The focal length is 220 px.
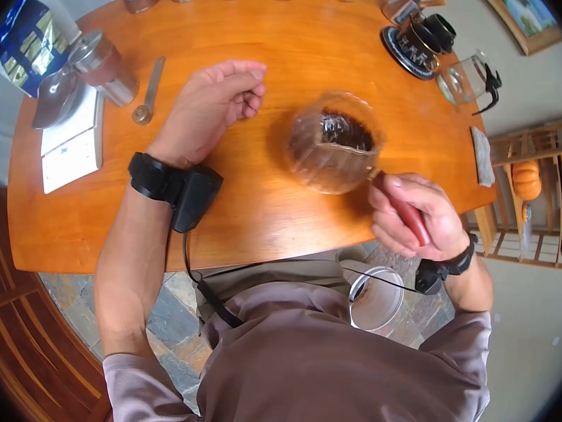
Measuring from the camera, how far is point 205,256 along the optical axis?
24.4 centimetres

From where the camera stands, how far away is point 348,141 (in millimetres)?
236

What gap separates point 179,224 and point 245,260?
0.09 m

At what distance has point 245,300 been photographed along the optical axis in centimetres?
38.8

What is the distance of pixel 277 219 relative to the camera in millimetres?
264

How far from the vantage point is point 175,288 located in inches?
36.20

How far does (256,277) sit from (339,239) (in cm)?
25.3

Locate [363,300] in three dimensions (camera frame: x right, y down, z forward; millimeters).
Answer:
(432, 472, 1010)

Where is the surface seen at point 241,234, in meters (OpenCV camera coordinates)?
(-0.047, 0.028, 0.255)

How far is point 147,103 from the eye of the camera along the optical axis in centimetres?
22.3

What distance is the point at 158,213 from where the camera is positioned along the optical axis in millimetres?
192

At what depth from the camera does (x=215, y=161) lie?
24.8 centimetres

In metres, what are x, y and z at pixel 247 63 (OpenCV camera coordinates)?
(-0.038, -0.167, 0.202)

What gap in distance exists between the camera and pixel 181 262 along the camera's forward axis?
235 mm

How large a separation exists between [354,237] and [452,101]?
41.1cm
